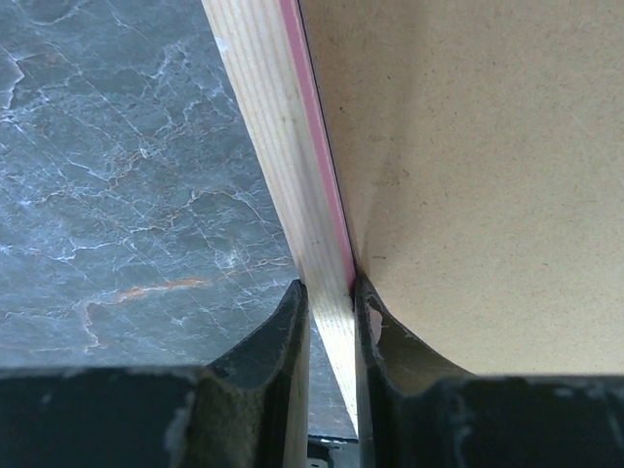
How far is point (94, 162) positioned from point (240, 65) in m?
0.07

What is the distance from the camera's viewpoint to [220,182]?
13.9 cm

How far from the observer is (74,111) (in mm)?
129

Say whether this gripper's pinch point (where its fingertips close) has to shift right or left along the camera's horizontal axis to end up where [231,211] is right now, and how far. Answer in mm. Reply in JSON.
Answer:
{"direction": "left", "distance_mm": 35}

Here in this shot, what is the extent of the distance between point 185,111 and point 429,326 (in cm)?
12.5

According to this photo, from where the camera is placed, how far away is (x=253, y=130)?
11.0 centimetres

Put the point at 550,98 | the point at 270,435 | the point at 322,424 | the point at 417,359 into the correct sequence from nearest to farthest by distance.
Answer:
the point at 270,435
the point at 417,359
the point at 550,98
the point at 322,424

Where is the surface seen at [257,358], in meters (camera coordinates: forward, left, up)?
(0.081, 0.010, -0.024)

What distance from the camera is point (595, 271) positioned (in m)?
0.14

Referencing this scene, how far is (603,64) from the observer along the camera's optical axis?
0.09 m

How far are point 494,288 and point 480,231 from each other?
0.03 m

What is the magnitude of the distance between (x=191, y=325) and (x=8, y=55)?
130 mm

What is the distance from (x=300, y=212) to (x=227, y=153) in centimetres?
2.9

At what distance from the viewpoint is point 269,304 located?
18.4 cm

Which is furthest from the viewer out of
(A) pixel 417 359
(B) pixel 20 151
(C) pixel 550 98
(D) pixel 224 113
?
(B) pixel 20 151

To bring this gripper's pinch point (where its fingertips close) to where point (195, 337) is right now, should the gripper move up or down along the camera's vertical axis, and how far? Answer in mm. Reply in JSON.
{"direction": "down", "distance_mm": 33}

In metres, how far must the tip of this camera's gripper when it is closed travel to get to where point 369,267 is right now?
0.02

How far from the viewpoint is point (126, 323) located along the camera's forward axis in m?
0.22

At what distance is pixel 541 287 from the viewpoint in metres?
0.15

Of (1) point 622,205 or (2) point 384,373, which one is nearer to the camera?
(2) point 384,373

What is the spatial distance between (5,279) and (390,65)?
203 millimetres

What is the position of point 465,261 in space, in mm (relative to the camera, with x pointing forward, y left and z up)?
(146, -55, -10)

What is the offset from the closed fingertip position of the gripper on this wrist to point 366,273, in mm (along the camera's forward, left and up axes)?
(10, -13, 4)

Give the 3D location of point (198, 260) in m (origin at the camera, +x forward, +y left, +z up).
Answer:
(0.170, 0.045, -0.011)

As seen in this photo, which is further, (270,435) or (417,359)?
(417,359)

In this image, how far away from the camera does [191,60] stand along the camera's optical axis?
0.11 meters

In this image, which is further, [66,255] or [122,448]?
[66,255]
